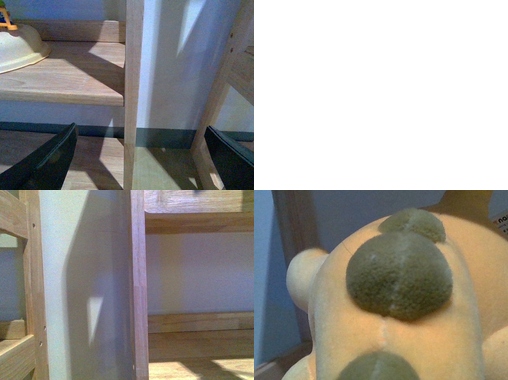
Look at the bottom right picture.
**Question:** Give me the depth of the plush toy seen at (417, 323). Tell me briefly.
**Answer:** The plush toy seen at (417, 323) sits about 0.069 meters away.

**Question:** Do you think pixel (377, 370) or pixel (268, 236) is closer to the camera? Tell me briefly.
**Answer:** The closer one is pixel (377, 370).

**Question:** What is the distance between the camera and pixel (375, 288)? Tell me briefly.
**Answer:** Around 0.065 meters.

**Question:** Could you tell me how far apart pixel (391, 255) and the plush toy seen at (417, 323) really are? Tell me briefly.
**Answer:** I get 0.019 meters.

**Question:** For this image, determine the depth of pixel (391, 255). Tell me briefly.
**Answer:** Looks like 0.064 meters.

**Question:** What's the depth of pixel (424, 258) in this frame? Tell me briefly.
**Answer:** I'd estimate 0.065 meters.

**Question:** What's the range from the camera to pixel (414, 283)? Tell me briefly.
**Answer:** Close to 0.064 meters.

**Question:** From where this photo was taken, how far away is pixel (397, 368)? Tell me briefly.
**Answer:** 0.066 meters.

